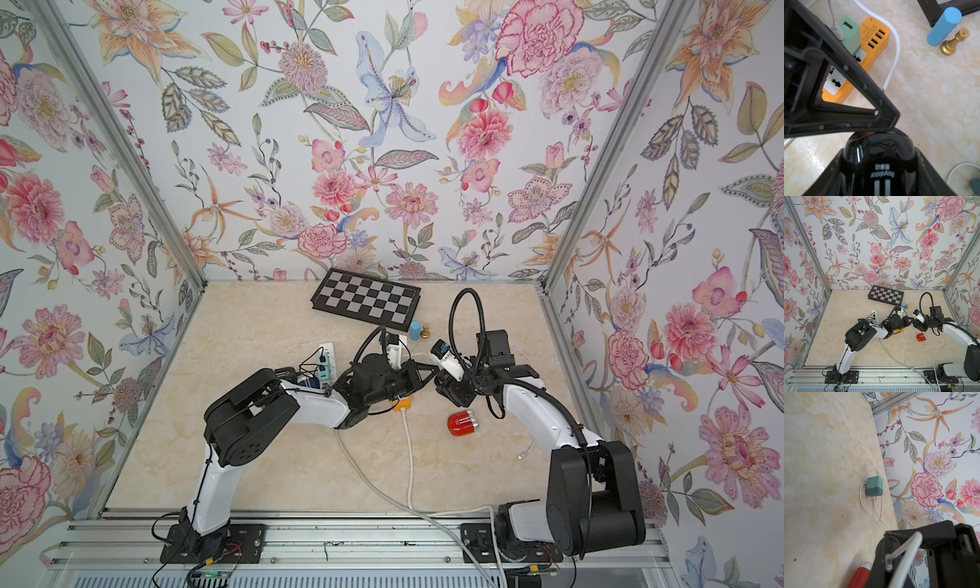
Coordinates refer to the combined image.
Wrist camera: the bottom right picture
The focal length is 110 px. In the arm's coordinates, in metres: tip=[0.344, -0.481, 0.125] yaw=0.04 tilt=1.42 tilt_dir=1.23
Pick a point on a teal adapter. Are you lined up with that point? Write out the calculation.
Teal adapter: at (874, 486)
Where the gripper would land, going straight down: (799, 558)
Gap right in the picture ~ 0.089 m
Gap up in the picture ~ 0.163 m
Picture right, in the arm's axes = (cos(yaw), sin(yaw)) = (cos(0.04), sin(0.04)) = (0.999, 0.040)
Picture up, in the arm's axes = (-sin(yaw), cos(yaw)) = (-0.040, 0.999)
Move = gap right * picture right + gap up * picture up = 0.089 * (0.999, 0.040) + 0.163 * (-0.040, 0.999) = (0.082, 0.166) m
Target = tip + move = (0.344, -0.481) + (0.082, 0.166) = (0.426, -0.315) m
Length of the move = sqrt(0.082**2 + 0.166**2) = 0.185 m
Lined up (within 0.02 m)? 0.185 >= 0.02, so no
